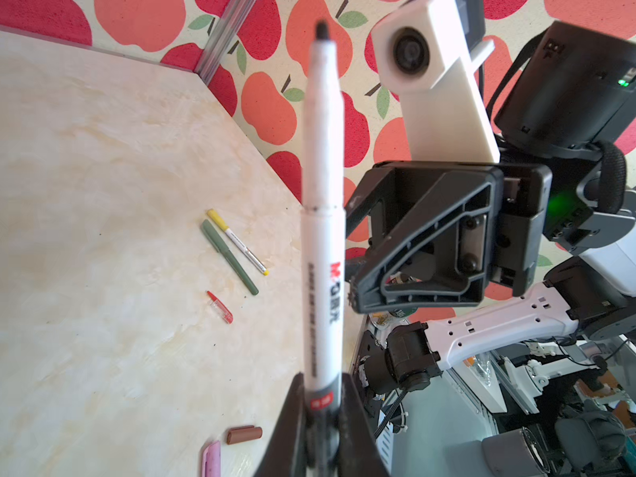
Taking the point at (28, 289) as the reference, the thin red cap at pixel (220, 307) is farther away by 12.9cm.
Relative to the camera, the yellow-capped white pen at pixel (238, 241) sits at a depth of 46.1cm.
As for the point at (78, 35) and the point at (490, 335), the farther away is the point at (78, 35).
